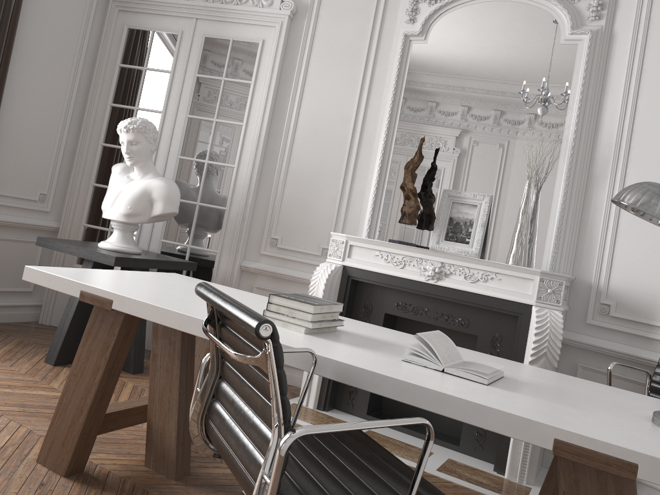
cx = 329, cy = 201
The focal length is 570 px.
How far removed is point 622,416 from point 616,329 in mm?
1817

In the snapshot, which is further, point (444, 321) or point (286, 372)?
point (286, 372)

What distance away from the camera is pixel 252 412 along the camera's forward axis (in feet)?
4.09

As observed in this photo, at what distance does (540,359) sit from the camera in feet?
9.91

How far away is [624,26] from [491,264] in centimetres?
173

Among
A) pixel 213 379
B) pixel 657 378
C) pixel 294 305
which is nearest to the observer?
pixel 213 379

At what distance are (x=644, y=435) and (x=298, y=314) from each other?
3.58ft

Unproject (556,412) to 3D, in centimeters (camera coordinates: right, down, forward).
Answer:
(60, 56, 152)

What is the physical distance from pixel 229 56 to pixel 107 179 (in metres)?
1.39

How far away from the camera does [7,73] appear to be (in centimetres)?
403

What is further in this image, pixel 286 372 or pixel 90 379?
pixel 286 372

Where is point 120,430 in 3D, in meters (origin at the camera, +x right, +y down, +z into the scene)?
(-1.01, 1.10, 2.74)

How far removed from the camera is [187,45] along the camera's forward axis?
4567 mm

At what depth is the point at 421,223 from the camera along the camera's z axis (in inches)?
155

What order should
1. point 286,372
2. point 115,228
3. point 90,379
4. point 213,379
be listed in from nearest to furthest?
point 213,379, point 90,379, point 115,228, point 286,372

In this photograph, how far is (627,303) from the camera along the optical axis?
3.25 metres

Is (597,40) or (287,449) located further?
(597,40)

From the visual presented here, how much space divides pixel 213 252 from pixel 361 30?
2035 millimetres

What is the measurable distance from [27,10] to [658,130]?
437 centimetres

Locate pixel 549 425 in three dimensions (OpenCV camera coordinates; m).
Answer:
(0.53, 0.54, 1.38)

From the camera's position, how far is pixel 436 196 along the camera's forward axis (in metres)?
3.91

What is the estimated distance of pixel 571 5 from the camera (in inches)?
145

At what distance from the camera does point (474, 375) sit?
5.65 ft
